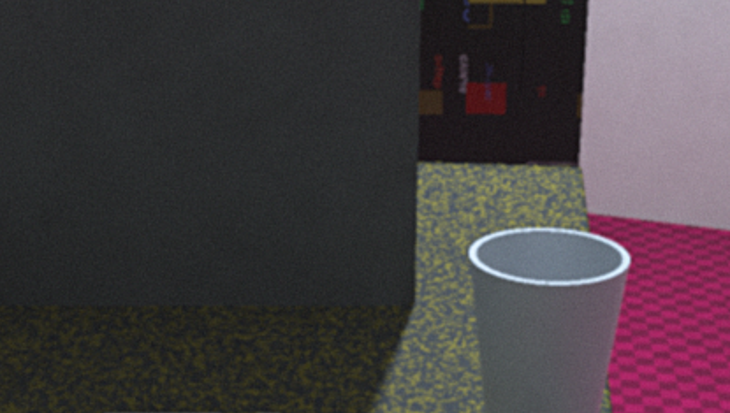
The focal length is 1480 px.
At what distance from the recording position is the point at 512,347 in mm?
694

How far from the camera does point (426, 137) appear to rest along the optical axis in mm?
1412

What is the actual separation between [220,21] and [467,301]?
22.7 cm

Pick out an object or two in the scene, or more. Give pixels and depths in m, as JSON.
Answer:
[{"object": "cup", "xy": [546, 336], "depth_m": 0.686}]

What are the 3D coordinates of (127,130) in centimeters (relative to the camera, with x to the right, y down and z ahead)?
(-13.9, -4.4, 86.0)

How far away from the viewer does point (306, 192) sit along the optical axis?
0.874 metres

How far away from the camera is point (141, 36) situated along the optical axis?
841 mm

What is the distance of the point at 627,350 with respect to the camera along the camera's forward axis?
9.129ft

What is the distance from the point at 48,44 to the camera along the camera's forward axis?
842 mm

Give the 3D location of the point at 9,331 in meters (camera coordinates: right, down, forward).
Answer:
(-0.209, 0.073, 0.858)

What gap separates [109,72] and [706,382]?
6.552ft

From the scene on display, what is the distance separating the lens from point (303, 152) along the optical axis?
86.6 centimetres

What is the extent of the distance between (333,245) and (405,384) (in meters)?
0.122

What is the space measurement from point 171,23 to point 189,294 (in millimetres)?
167

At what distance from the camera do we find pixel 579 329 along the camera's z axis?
686mm
